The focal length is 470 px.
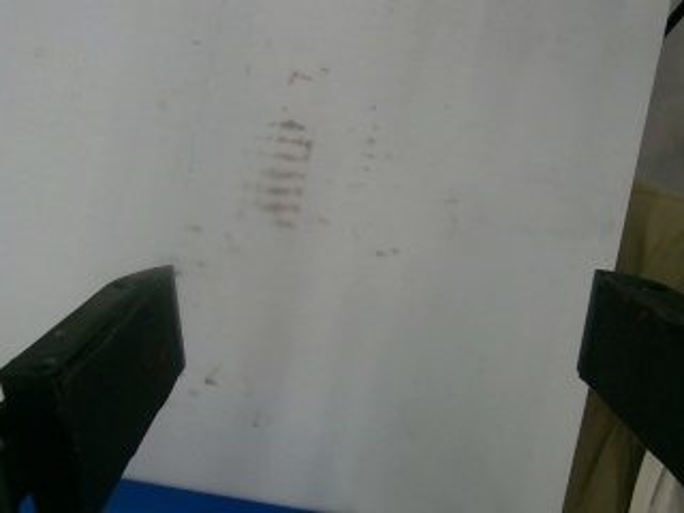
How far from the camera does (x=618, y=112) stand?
312 millimetres

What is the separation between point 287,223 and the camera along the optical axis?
0.972 feet

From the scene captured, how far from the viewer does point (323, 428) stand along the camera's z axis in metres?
0.296

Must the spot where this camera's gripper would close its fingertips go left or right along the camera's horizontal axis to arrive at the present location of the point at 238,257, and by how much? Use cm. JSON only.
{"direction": "left", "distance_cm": 7.4}

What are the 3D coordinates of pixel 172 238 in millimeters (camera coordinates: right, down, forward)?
(-108, -12, 292)

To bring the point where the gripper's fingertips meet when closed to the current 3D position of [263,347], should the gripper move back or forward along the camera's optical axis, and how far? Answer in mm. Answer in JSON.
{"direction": "forward", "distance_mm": 181}

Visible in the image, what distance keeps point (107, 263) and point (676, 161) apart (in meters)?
1.154

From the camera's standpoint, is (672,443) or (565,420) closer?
(672,443)

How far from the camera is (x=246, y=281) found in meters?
0.295

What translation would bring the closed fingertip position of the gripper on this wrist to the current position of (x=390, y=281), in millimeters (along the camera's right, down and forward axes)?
(23, 8, 186)

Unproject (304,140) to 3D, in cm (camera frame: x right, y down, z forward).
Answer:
(-2.4, -7.4, 29.7)

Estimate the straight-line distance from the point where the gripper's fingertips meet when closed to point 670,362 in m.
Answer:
0.061

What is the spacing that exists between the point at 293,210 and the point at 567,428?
0.229 metres

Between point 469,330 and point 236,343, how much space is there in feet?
0.492

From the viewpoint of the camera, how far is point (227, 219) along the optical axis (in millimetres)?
294

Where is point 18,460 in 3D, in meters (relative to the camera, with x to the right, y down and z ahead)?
(-0.042, 0.027, 0.059)

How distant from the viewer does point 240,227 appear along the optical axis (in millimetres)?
295

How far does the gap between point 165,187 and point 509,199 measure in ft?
0.727

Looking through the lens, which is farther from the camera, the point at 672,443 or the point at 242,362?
the point at 242,362

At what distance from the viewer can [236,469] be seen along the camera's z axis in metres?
0.293

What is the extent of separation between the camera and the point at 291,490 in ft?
0.967

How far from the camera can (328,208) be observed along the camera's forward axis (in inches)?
11.71

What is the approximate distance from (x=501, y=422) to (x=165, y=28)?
33.3 cm

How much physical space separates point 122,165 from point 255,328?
0.133 metres
